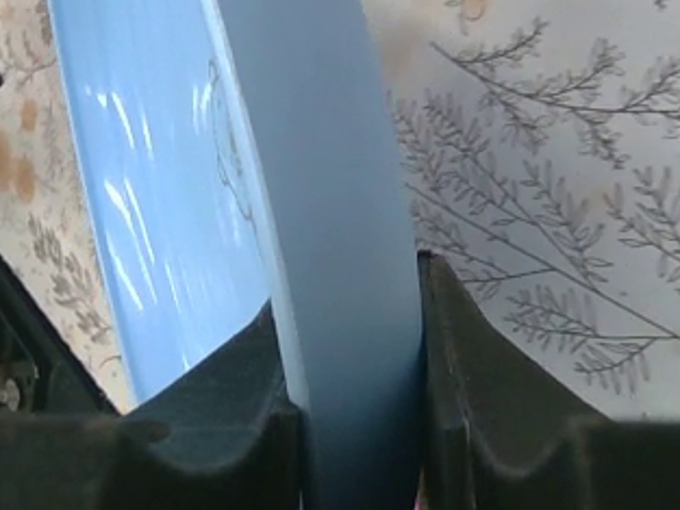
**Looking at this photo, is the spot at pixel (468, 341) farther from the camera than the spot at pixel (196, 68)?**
nope

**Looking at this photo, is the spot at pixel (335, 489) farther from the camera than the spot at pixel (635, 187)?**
nope

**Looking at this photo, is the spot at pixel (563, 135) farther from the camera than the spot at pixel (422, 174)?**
nope

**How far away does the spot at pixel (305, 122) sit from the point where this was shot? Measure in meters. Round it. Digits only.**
0.09

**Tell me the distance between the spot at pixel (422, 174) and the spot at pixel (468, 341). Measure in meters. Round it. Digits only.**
0.18

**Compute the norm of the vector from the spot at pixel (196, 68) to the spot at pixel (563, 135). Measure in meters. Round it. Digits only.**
0.10

